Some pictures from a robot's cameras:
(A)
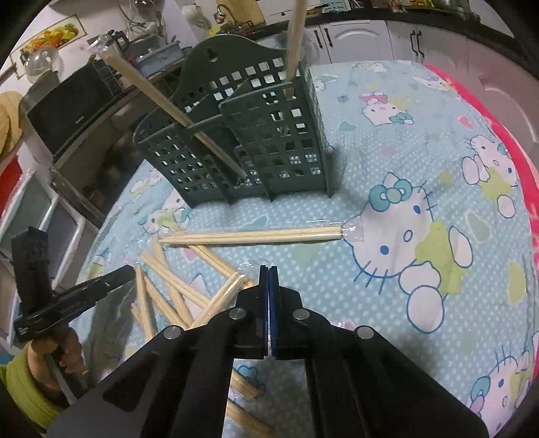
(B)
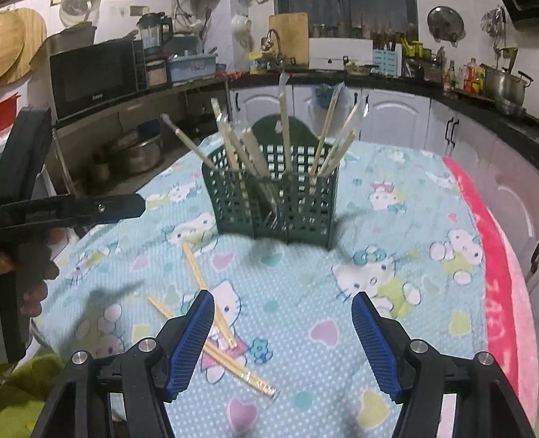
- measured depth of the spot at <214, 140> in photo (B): 790 millimetres.
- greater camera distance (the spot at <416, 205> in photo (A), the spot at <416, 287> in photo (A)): The spot at <416, 205> in photo (A).
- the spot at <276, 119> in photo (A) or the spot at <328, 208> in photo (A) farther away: The spot at <328, 208> in photo (A).
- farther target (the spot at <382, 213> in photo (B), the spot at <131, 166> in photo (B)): The spot at <131, 166> in photo (B).
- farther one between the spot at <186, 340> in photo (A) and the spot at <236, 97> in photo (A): The spot at <236, 97> in photo (A).
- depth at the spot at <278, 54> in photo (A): 143 millimetres.
